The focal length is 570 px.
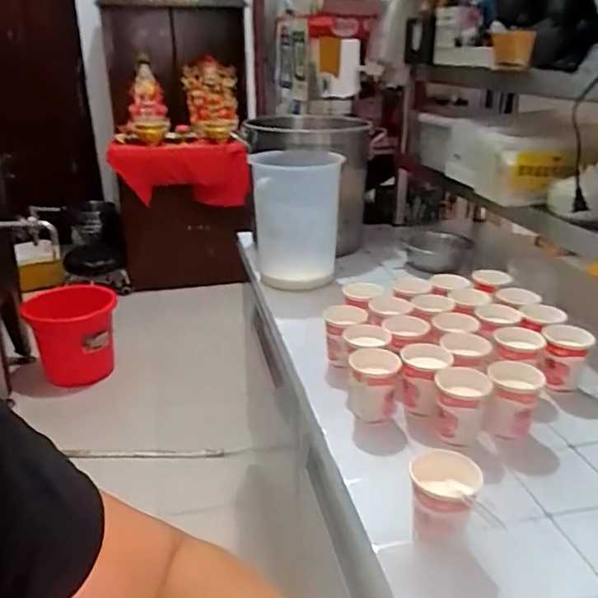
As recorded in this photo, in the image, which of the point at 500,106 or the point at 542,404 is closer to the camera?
the point at 542,404

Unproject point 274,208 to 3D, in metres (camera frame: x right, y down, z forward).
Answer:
(-0.048, -0.177, 1.117)

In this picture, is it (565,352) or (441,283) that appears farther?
(441,283)

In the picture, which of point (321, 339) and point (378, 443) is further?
point (321, 339)

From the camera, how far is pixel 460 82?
1275mm

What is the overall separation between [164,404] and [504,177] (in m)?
1.713

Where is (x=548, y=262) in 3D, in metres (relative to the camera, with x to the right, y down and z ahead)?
(0.430, -0.063, 0.981)

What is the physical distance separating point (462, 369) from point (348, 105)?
3.388ft

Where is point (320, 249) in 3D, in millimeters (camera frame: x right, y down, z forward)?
(45, -102, 1179)

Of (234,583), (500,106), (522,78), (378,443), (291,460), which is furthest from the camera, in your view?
(291,460)

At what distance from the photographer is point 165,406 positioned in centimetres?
230.8

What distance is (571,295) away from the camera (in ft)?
3.334

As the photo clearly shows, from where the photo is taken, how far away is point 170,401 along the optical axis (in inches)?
91.16

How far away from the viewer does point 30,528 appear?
24.1 centimetres

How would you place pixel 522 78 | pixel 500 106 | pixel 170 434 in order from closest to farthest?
1. pixel 522 78
2. pixel 500 106
3. pixel 170 434

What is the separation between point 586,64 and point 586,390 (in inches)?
18.10

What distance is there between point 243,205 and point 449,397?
232.5 centimetres

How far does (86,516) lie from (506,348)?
2.175 ft

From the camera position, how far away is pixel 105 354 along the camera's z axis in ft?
7.747

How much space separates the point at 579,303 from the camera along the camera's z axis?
40.23 inches

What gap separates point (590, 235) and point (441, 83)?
0.639 metres

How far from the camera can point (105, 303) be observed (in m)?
2.368

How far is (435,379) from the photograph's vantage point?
70.5 centimetres
